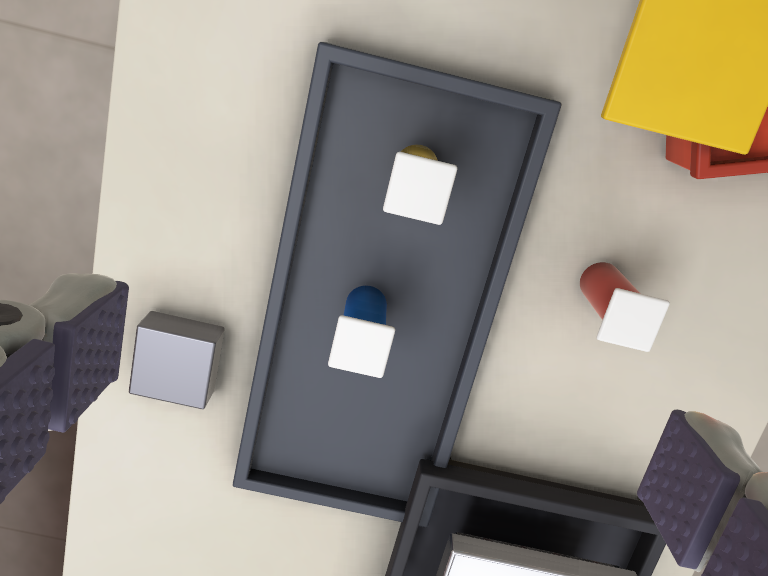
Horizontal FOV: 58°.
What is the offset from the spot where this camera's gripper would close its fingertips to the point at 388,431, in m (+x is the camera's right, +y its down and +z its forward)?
(0.001, 0.083, 0.361)

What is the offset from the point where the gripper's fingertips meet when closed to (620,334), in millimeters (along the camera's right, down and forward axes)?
(138, 5, 262)

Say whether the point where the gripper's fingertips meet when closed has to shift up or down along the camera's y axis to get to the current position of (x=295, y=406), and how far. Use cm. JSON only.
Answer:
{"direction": "down", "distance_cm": 6.4}

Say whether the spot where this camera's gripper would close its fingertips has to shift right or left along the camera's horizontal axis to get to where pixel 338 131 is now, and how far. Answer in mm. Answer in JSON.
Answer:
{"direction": "left", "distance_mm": 31}

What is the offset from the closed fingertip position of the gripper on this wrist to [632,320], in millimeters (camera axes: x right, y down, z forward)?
(144, -3, 259)

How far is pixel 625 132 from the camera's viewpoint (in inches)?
17.34

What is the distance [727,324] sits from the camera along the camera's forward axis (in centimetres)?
48.4

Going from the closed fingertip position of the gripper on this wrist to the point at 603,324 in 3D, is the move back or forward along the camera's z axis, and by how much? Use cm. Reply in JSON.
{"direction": "forward", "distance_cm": 26.1}

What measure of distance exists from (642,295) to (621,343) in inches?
1.25

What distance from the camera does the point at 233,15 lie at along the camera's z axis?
421 mm

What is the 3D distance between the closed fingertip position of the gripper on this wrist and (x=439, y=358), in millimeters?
343

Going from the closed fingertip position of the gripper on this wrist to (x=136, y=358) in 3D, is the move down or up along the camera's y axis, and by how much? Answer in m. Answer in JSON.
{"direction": "down", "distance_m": 0.026}

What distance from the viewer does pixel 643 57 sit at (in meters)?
0.364

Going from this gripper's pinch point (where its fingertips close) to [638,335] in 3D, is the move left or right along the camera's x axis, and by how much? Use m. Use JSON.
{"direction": "right", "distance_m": 0.149}

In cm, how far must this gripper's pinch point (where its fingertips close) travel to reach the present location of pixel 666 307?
30.4

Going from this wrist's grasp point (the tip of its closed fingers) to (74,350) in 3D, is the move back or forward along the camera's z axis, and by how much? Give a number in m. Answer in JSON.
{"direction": "back", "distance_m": 0.027}

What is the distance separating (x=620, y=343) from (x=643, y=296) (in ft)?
0.103

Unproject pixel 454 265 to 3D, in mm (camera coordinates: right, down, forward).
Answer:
(47, -15, 464)

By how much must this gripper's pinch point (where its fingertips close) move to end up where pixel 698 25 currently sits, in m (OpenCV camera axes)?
(0.161, -0.158, 0.210)

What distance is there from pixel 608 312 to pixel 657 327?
0.102 ft
